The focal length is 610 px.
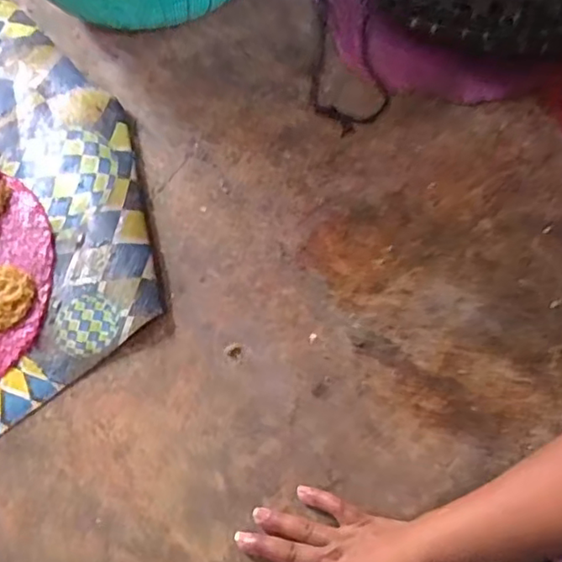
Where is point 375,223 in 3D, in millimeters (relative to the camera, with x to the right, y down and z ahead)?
(99, -60, 667)

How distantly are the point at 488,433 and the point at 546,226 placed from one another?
0.776ft

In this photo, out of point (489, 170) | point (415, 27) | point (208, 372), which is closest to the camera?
point (208, 372)

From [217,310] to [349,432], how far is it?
7.05 inches

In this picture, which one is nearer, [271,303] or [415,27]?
[271,303]

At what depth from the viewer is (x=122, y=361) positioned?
588mm

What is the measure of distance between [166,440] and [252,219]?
0.845 ft

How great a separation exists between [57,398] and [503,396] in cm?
41.6

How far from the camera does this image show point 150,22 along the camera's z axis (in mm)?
799

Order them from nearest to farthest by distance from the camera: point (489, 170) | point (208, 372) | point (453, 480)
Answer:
point (453, 480)
point (208, 372)
point (489, 170)

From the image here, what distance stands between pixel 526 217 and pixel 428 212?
99 millimetres

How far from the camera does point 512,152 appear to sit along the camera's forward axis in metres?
0.70

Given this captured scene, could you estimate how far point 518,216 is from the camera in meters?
0.66

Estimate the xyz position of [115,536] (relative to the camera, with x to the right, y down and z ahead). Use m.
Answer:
(-0.143, 0.220, 0.508)

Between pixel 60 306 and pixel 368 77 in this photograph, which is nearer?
pixel 60 306

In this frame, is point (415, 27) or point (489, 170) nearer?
point (489, 170)

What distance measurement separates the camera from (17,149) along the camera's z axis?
0.74 m

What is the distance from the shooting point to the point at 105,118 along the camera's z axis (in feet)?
2.44

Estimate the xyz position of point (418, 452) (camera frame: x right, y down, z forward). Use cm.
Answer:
(11.9, 15.1, 53.7)

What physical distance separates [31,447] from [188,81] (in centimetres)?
49.6

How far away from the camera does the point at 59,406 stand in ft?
1.86

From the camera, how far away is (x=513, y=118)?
0.73m

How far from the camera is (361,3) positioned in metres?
0.78
